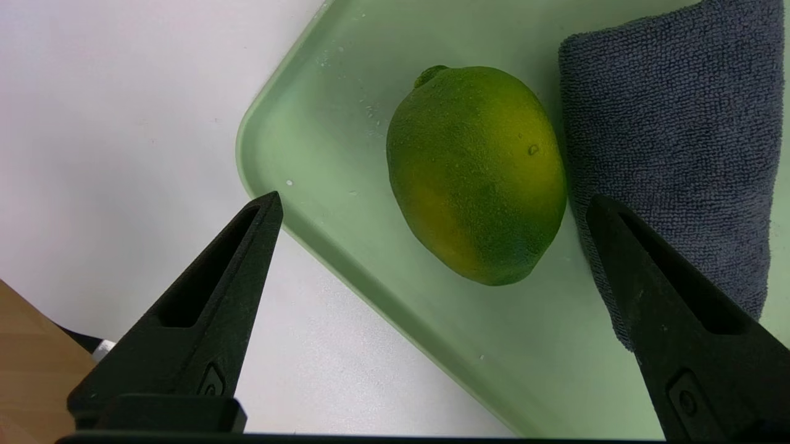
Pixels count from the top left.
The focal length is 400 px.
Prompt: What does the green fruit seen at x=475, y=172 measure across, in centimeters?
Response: 5.7 cm

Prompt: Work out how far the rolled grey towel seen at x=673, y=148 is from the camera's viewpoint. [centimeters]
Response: 13.3 cm

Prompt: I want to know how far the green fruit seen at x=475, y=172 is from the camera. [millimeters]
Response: 125 mm

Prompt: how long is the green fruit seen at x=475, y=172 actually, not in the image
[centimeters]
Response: 8.0 cm

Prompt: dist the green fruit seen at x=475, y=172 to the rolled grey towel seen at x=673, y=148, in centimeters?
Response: 6.9 cm

